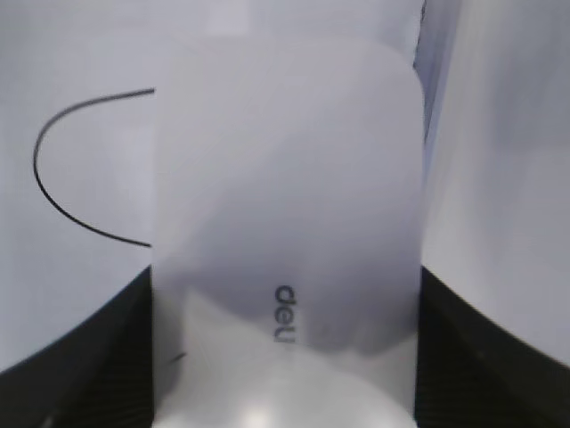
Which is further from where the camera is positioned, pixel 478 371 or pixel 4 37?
pixel 4 37

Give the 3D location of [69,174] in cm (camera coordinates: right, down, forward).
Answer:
(-11.1, -1.2, 22.5)

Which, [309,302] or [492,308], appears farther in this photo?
[492,308]

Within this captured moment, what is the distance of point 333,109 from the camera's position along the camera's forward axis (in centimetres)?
9.4

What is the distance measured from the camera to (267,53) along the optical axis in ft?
0.307

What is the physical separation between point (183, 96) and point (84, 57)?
5.94 inches

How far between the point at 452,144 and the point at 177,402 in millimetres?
197

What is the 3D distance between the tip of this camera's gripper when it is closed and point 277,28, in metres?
0.145

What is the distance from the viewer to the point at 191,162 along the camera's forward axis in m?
0.094

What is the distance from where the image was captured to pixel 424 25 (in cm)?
22.0

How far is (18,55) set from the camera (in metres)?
0.212

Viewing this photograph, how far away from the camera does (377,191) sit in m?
0.095

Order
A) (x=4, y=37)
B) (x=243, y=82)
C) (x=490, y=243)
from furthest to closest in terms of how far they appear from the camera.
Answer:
(x=490, y=243) → (x=4, y=37) → (x=243, y=82)

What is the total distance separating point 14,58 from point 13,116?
0.028 m

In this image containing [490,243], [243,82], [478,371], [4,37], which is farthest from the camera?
[490,243]

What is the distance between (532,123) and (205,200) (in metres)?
0.215

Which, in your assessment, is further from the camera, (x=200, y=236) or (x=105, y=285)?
(x=105, y=285)

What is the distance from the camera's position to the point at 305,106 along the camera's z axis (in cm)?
9.4

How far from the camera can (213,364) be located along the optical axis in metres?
0.100

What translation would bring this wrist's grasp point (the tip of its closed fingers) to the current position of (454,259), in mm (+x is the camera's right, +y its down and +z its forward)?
(99, 11, 134)

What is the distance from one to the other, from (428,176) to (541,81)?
0.252ft

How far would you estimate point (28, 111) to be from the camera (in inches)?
8.56

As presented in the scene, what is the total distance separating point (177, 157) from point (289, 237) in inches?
1.16

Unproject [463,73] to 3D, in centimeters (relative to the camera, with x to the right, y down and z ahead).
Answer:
(9.3, -6.6, 23.3)

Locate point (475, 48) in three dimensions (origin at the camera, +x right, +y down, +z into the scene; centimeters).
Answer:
(9.8, -7.8, 23.1)

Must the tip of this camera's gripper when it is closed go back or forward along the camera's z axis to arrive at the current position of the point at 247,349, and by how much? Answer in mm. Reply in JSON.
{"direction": "back", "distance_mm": 22}

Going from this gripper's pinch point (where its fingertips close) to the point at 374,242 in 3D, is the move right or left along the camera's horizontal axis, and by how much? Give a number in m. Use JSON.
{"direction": "right", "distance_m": 0.020}
